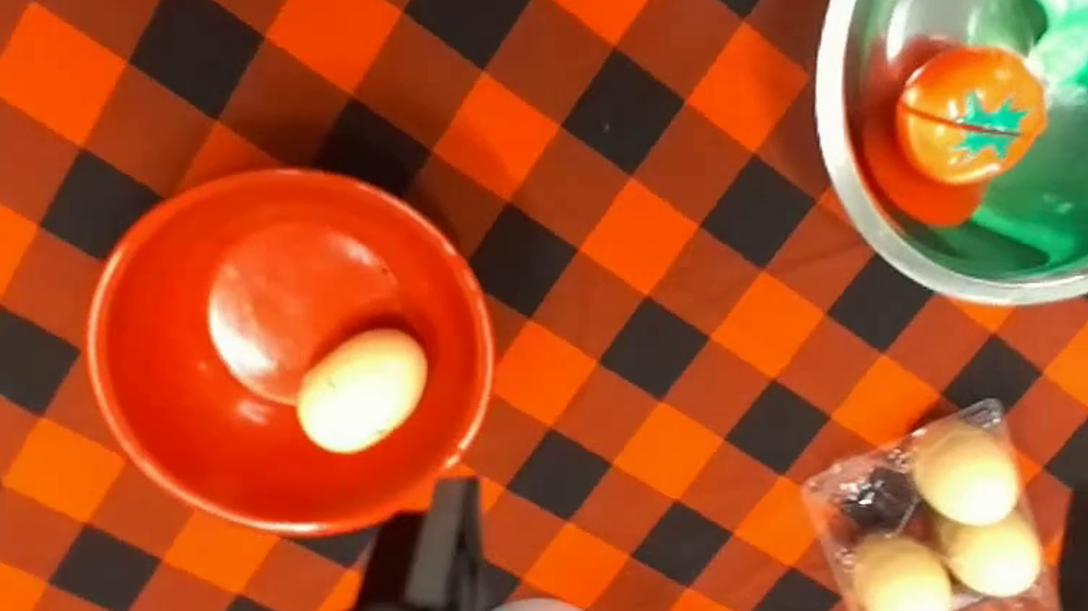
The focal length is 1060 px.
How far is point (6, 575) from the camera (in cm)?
52.4
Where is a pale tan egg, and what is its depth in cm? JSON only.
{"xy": [363, 390], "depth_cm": 45.8}
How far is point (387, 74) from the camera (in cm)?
44.8
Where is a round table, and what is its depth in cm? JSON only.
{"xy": [718, 350], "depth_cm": 52.1}
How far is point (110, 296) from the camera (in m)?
0.42
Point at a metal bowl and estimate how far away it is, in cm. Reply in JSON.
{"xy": [838, 149], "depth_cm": 40.9}
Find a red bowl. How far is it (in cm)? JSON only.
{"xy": [178, 366], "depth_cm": 47.7}
